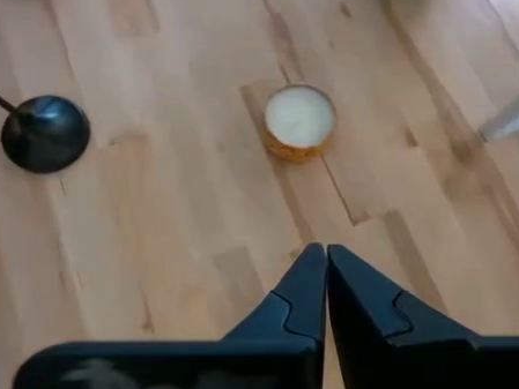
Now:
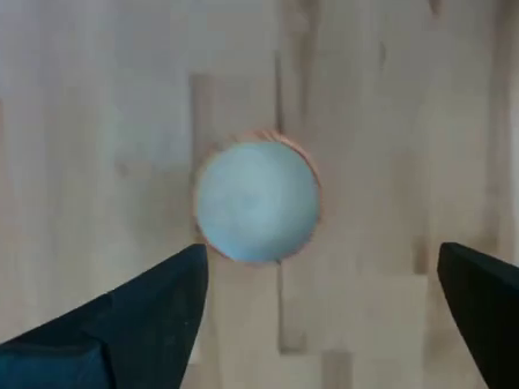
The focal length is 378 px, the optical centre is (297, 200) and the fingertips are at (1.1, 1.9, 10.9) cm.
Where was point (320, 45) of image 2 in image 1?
[299, 51]
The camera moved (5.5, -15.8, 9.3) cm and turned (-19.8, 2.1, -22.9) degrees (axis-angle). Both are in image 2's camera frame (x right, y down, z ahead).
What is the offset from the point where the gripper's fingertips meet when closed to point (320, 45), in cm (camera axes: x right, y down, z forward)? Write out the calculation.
Same point in image 1: (299, 51)
Lens distortion: small
With the camera's turn undone = (299, 51) rotated by (19.8, -2.1, 22.9) degrees = (385, -113)
Shift in y = -113 - 45 = -158 px
Pixels from centre = -113 - 200 = -313 px
Depth = (focal length · move down - pixels from centre · move ahead) / shift = (378 · (-15.8) - (-313) · 9.3) / (-158) = (-5972.4 - (-2910.9)) / (-158) = -3061.5 / (-158) = 19.4 cm
Right of the camera = (x - centre x) · depth / focal length = (320 - 297) · 19.4 / 378 = 1.2 cm
Down from the camera = (y - centre y) · depth / focal length = (45 - 200) · 19.4 / 378 = -8.0 cm
From the fingertips = (right, down, depth) - fingertips = (1.2, -8.0, 19.4) - (1.1, 1.9, 10.9) = (0.1, -9.9, 8.5) cm
Between the fingers? no
